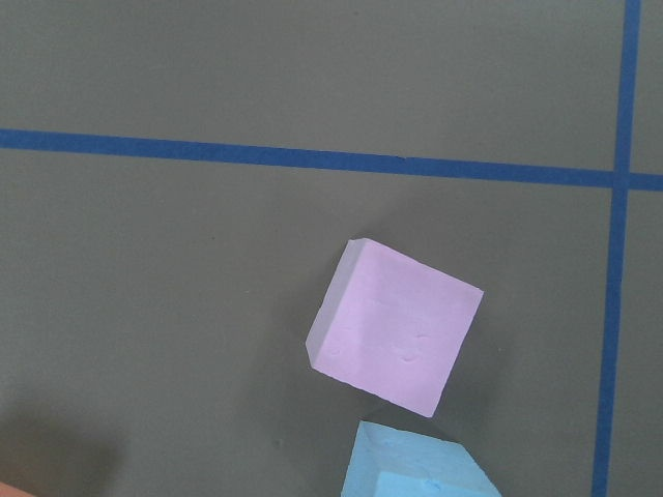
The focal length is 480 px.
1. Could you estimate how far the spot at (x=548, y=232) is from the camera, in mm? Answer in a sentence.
The z-distance from the camera to the spot at (x=548, y=232) is 282 millimeters.
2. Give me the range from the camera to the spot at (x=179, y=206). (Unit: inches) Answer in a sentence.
Along the camera's viewing axis, the spot at (x=179, y=206) is 10.3 inches out.
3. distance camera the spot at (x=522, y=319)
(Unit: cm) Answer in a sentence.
The z-distance from the camera to the spot at (x=522, y=319) is 28.2 centimeters.
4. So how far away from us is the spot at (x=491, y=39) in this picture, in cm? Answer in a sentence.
The depth of the spot at (x=491, y=39) is 27.5 centimeters.
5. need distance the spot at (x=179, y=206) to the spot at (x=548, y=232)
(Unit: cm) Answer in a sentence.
Measured in 3D, the distance from the spot at (x=179, y=206) to the spot at (x=548, y=232) is 21.1 centimeters.
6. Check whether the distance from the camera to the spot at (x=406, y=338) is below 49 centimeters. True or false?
true
